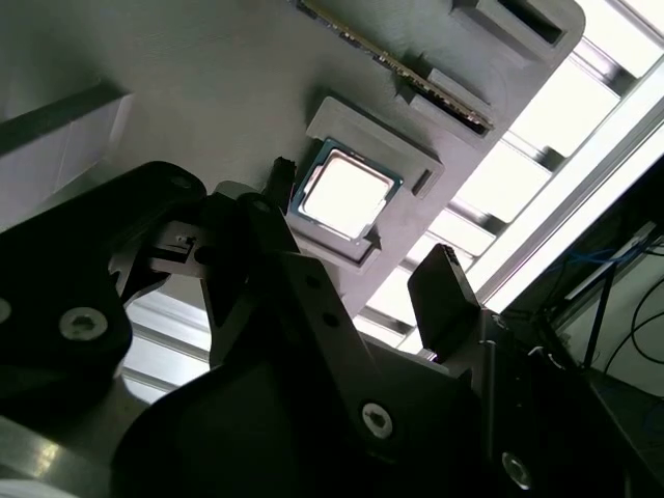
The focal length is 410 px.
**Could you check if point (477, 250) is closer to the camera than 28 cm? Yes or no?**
Yes

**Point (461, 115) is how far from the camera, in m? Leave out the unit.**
0.149

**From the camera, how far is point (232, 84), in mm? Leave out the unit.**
164

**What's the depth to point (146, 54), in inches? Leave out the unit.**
6.2

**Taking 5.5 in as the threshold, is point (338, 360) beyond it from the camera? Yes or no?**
No

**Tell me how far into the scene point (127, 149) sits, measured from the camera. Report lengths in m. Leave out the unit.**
0.178

